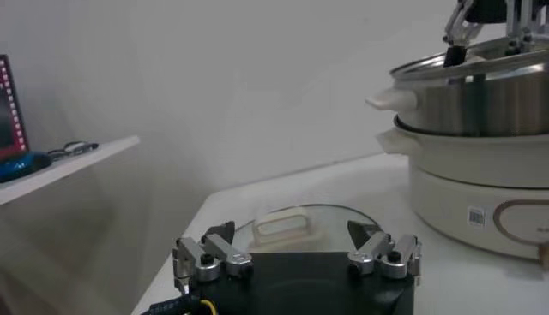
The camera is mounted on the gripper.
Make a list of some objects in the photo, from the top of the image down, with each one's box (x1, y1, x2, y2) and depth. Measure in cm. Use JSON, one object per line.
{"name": "white electric cooker", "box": [366, 38, 549, 269], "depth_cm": 28.1}
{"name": "stainless steel steamer pot", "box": [366, 39, 549, 137], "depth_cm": 25.7}
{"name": "black monitor", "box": [0, 55, 28, 158], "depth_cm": 66.3}
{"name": "blue computer mouse", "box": [0, 152, 51, 182], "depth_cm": 41.1}

